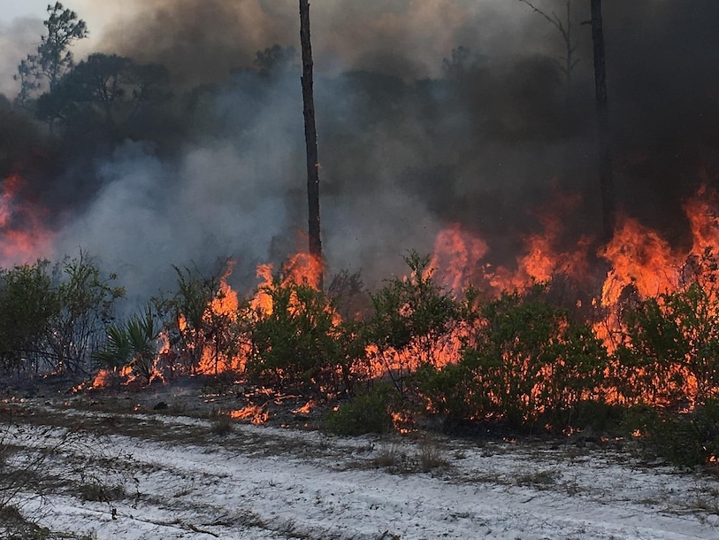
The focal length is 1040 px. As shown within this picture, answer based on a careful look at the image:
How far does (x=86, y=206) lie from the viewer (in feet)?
115

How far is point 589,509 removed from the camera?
8.22m

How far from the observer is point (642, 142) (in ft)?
90.0

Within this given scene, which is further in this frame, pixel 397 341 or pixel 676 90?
pixel 676 90

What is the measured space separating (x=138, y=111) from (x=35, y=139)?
6515 mm

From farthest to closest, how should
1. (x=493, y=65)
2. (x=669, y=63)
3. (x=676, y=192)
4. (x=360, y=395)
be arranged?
(x=493, y=65) → (x=669, y=63) → (x=676, y=192) → (x=360, y=395)

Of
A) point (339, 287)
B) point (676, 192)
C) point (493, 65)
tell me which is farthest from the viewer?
point (493, 65)

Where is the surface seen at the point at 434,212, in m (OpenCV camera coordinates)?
(2.26, -1.71, 30.57)

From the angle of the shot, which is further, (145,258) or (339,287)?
(145,258)

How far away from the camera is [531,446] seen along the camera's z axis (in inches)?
430

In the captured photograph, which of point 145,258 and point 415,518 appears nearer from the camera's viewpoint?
point 415,518

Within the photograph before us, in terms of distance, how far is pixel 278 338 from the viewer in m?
14.9

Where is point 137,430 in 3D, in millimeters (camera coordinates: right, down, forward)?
(-2654, 1925, 13109)

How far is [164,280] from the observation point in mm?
31692

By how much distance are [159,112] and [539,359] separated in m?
36.3

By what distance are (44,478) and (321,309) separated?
5441 mm

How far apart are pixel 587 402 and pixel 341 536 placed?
14.6 ft

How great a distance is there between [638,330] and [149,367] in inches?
346

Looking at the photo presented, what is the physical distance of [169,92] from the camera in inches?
1877

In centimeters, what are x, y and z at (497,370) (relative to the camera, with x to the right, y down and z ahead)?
(159, 114, 1184)

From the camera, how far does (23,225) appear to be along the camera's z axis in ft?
113

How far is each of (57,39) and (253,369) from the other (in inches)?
1660

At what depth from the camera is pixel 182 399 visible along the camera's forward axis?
1542 cm
